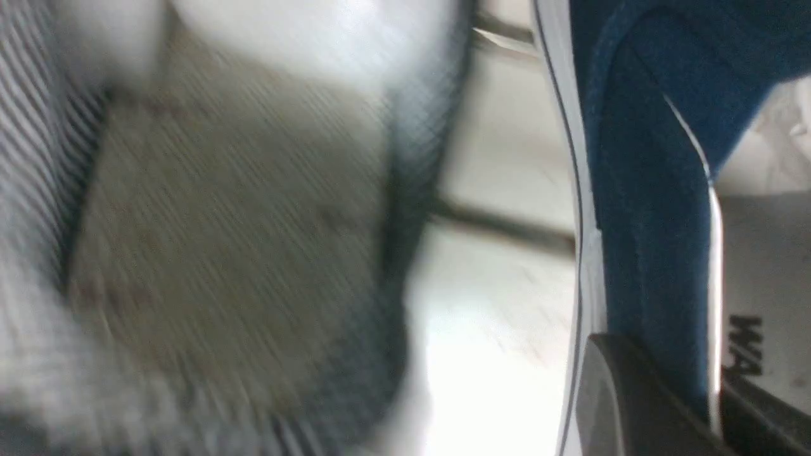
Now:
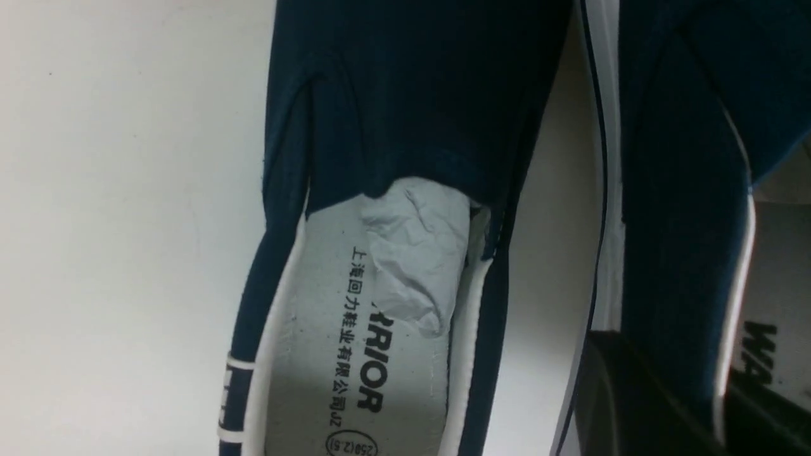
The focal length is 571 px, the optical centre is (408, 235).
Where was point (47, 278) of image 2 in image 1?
out of view
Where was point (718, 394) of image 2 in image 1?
on the gripper
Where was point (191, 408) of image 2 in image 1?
out of view
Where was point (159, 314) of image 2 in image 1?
out of view
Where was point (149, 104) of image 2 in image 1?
out of view
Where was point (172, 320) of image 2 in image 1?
out of view
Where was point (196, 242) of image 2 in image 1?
out of view
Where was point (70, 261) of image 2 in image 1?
out of view
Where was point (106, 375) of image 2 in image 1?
out of view
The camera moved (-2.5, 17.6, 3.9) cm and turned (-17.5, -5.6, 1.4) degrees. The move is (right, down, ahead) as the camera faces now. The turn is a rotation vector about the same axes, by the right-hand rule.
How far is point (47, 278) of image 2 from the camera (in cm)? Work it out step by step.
In image 1: out of view, so can't triangulate
Estimated depth ≈ 21.4 cm
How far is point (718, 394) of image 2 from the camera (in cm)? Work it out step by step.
In image 1: it moves with the camera, so can't triangulate
Estimated depth ≈ 9.3 cm
